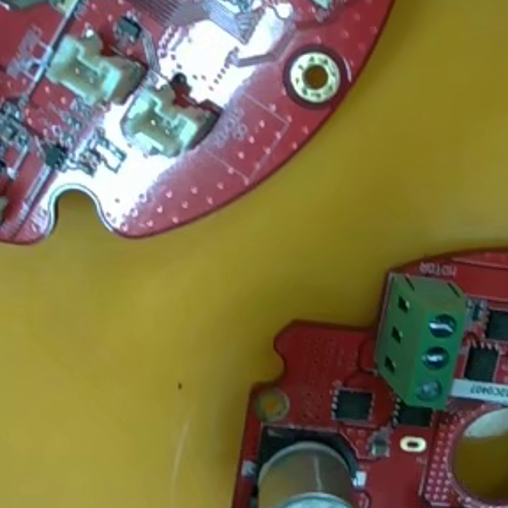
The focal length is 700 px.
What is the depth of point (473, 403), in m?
0.118
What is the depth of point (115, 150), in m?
0.091
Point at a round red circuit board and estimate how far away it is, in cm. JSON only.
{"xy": [237, 25], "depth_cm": 8.5}
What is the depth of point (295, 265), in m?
0.113
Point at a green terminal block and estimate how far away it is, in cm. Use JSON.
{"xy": [418, 339], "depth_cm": 10.0}
